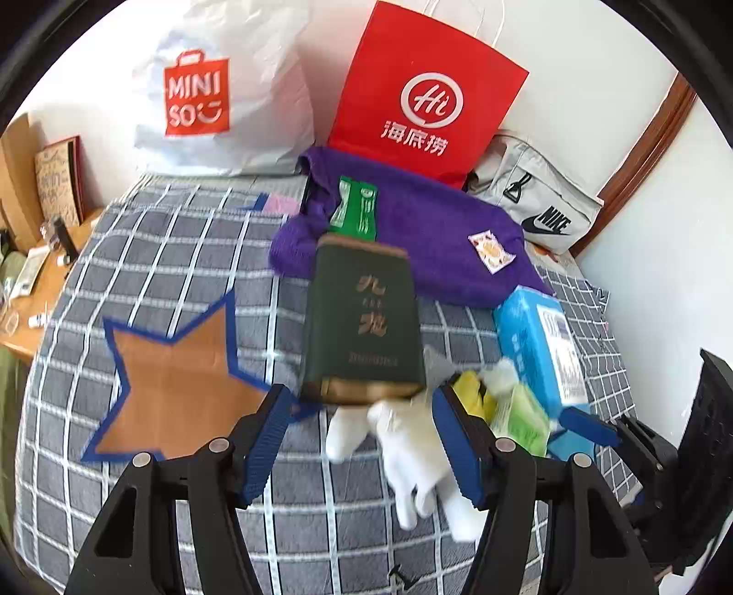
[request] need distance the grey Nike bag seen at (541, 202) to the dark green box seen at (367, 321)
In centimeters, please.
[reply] 43.9 cm
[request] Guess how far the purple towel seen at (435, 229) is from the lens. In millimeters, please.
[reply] 369 mm
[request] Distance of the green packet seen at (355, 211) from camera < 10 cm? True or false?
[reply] false
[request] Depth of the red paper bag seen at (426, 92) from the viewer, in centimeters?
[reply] 27.0 cm
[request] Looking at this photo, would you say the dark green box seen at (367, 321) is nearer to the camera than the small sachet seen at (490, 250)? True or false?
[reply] true
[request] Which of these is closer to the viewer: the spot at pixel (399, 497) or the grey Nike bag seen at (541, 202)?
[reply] the spot at pixel (399, 497)
